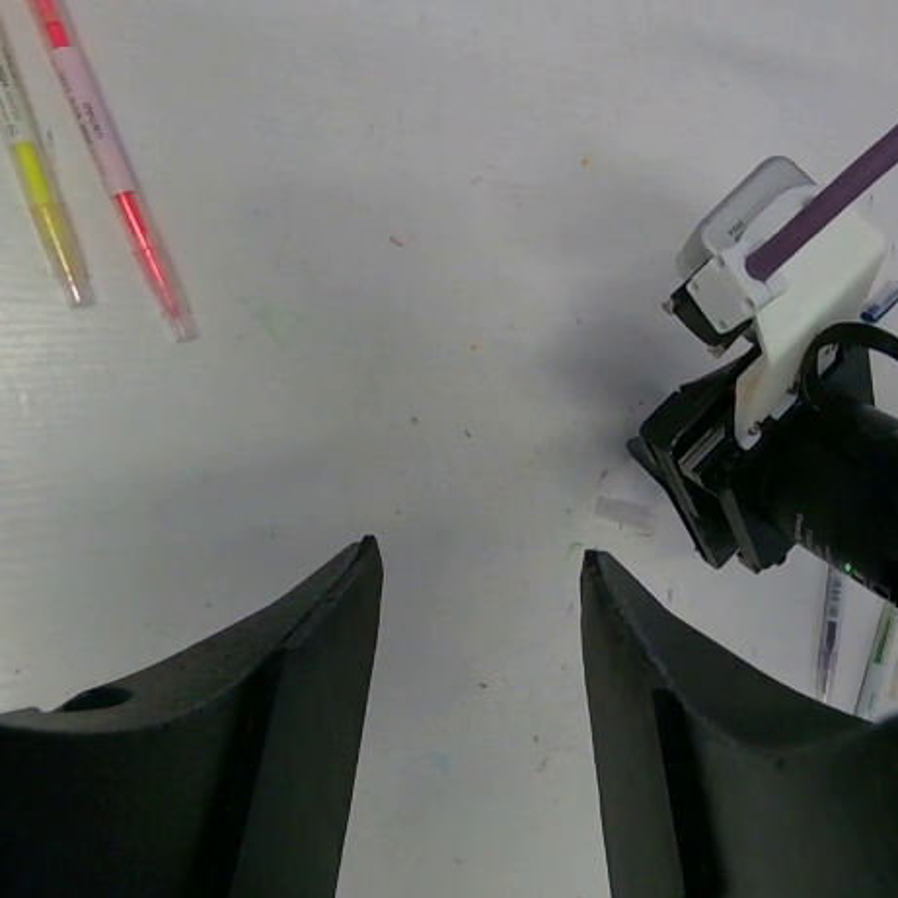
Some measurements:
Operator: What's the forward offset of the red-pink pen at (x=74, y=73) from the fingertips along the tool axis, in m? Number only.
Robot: 0.186
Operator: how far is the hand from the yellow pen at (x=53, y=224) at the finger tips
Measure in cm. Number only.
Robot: 21.2
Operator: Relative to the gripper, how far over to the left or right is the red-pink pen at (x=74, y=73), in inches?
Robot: left: 5.7
